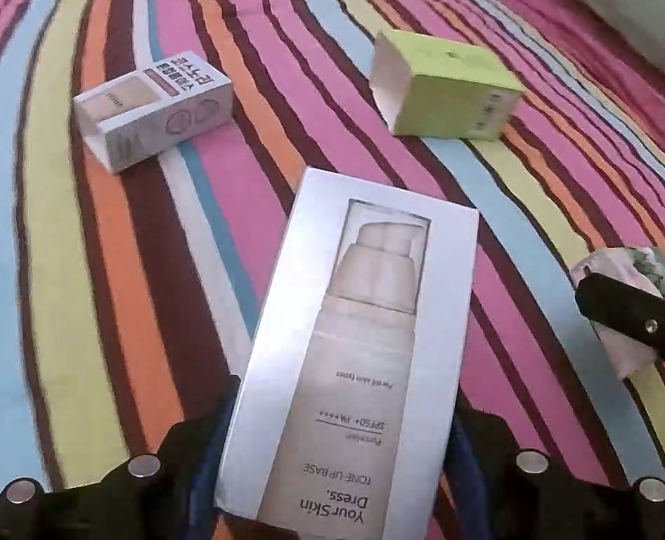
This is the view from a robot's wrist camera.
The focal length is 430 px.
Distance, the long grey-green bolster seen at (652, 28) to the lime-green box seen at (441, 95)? approx. 35.2 cm
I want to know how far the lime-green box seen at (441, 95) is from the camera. approx. 23.5 cm
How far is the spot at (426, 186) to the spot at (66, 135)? approx. 21.4 cm
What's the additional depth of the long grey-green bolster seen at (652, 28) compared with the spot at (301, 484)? approx. 24.9 cm
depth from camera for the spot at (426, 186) approx. 23.9 cm
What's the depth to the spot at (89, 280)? approx. 17.0 cm
